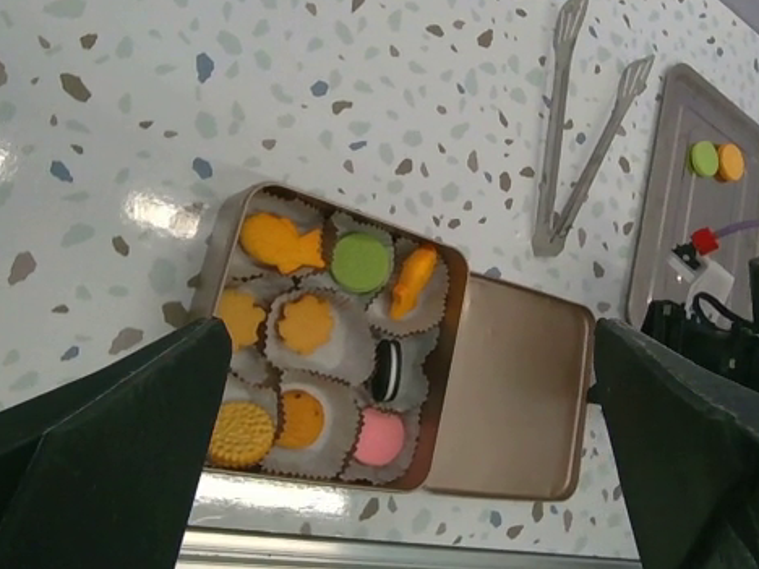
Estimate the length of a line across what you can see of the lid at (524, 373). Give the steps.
Real size ≈ 18.7 cm
Edge pixels: (498, 496), (541, 293)
Size in pixels = √((541 − 498)² + (496 − 293)²) = 208 px
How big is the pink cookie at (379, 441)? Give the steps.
Real size ≈ 3.9 cm
Edge pixels: (375, 465), (386, 412)
Size in pixels = √((386 − 375)² + (465 − 412)²) = 54 px
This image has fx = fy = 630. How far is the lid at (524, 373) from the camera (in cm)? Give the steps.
Distance = focal length × real size / size in pixels = 630 × 18.7 / 208 = 56.6 cm
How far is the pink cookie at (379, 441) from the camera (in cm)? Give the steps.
Distance = focal length × real size / size in pixels = 630 × 3.9 / 54 = 45.5 cm
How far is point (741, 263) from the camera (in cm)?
81.1
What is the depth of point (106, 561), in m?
0.093
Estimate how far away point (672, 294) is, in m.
0.721
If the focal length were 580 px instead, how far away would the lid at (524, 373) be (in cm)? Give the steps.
Distance = focal length × real size / size in pixels = 580 × 18.7 / 208 = 52.1 cm
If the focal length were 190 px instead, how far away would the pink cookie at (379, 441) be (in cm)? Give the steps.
Distance = focal length × real size / size in pixels = 190 × 3.9 / 54 = 13.7 cm
